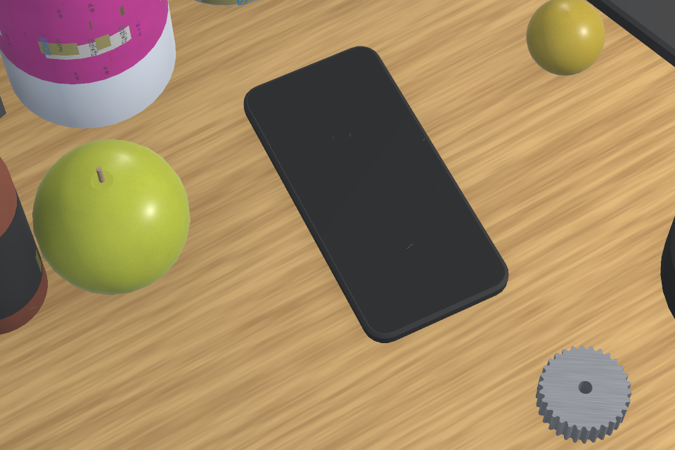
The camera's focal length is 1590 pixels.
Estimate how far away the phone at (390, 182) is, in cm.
81.1
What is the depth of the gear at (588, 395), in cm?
70.1
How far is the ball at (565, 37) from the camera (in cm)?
78.5
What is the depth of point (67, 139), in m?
0.80
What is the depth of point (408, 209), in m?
0.77
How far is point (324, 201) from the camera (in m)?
0.78
